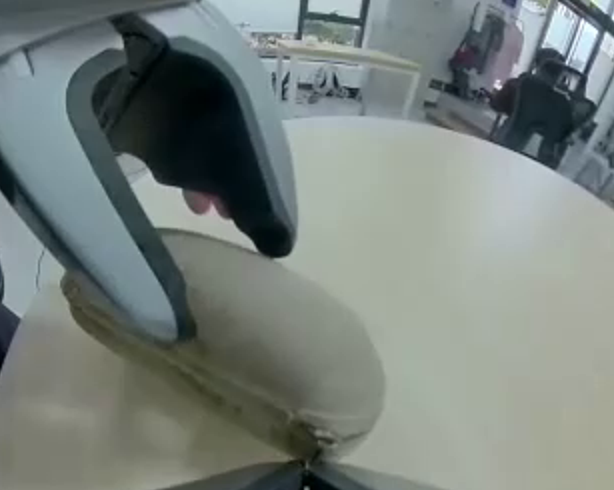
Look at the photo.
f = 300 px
1. Estimate how far from the lens the point at (83, 425) is.
12 cm
2. Looking from the camera, how much further away is the point at (369, 63) than the point at (503, 237)?
179 cm
3. In this picture, how far from the camera is the point at (101, 215)?
8 cm
